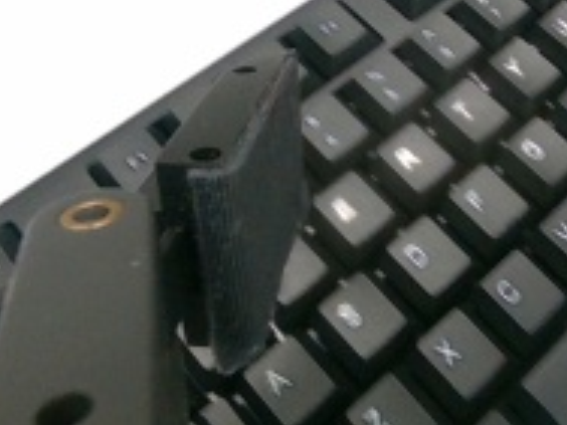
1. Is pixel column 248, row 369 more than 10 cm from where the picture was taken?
Yes.
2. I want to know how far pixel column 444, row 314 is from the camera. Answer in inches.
5.5
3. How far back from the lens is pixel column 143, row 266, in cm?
7.3
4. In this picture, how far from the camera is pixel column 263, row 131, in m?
0.092
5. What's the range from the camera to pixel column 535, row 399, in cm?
12.5
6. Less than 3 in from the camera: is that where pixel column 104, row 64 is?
No.
